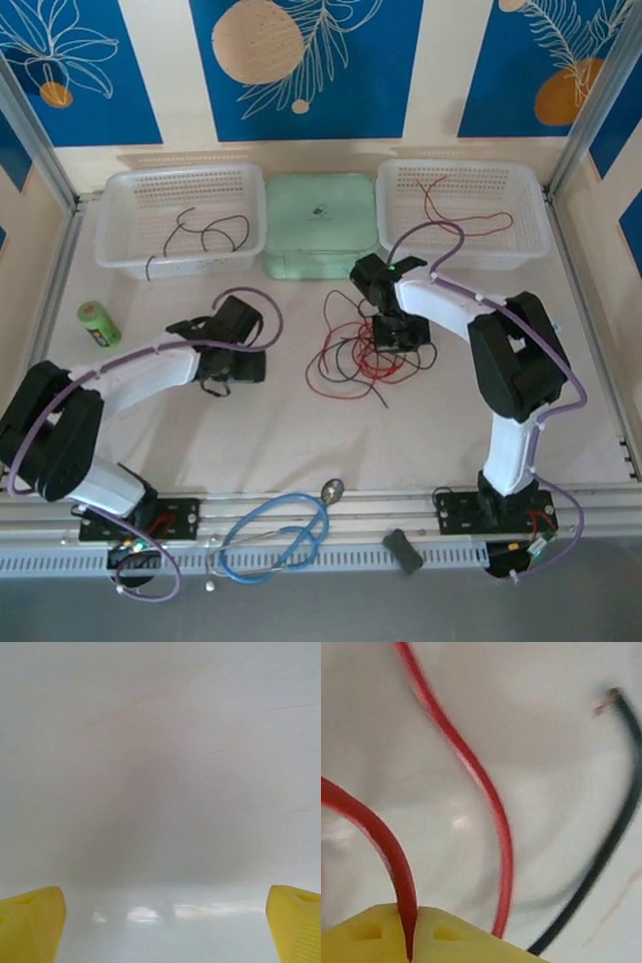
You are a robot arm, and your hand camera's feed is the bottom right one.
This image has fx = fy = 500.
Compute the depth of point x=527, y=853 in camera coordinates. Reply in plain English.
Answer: Looks like 133 mm.
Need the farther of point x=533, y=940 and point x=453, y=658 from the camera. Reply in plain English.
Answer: It would be point x=533, y=940.
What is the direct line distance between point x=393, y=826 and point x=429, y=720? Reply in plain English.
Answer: I get 26 mm.
